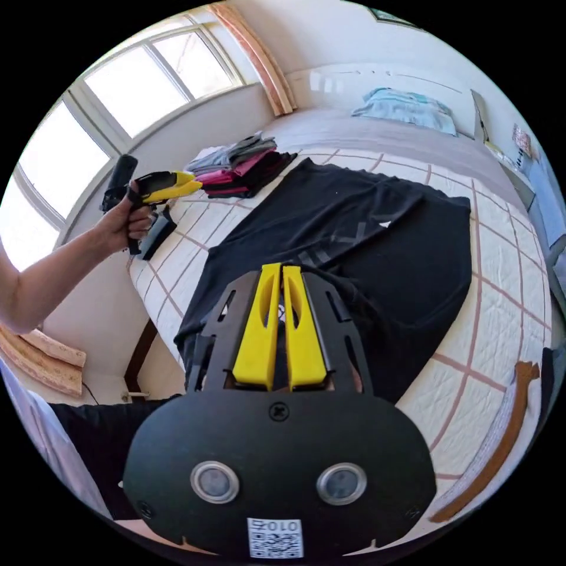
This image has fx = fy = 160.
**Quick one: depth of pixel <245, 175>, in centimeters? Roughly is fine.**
approx. 46 cm

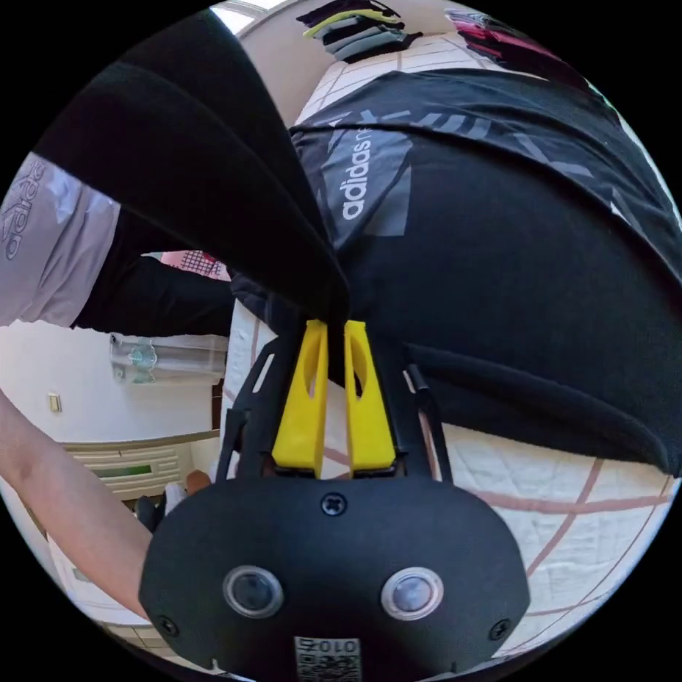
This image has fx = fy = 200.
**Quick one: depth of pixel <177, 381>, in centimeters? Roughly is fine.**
approx. 106 cm

